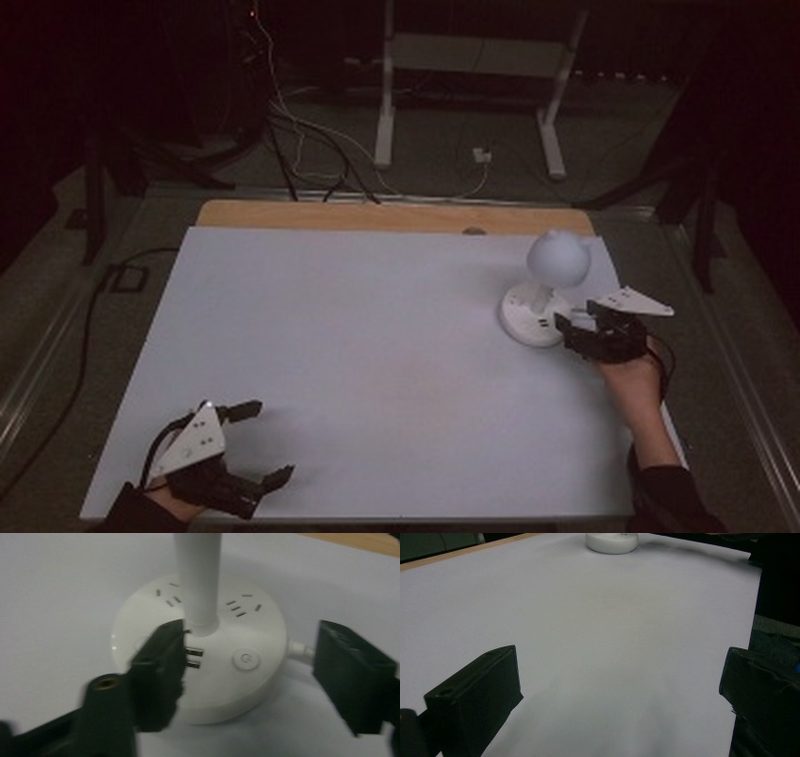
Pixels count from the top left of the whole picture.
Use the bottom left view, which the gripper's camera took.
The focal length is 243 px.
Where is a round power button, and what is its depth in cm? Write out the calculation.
Pixel: (246, 660)
Edges: (232, 659), (259, 659)
Span in pixels = 259 - 232 = 27 px
Real span ≈ 1.6 cm
Distance from the camera = focal length × real span / span in pixels = 243 × 1.6 / 27 = 14.4 cm
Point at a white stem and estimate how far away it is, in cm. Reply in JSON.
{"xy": [196, 558], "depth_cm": 11.5}
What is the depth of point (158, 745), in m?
0.143
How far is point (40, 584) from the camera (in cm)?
21.9
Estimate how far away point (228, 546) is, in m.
0.274
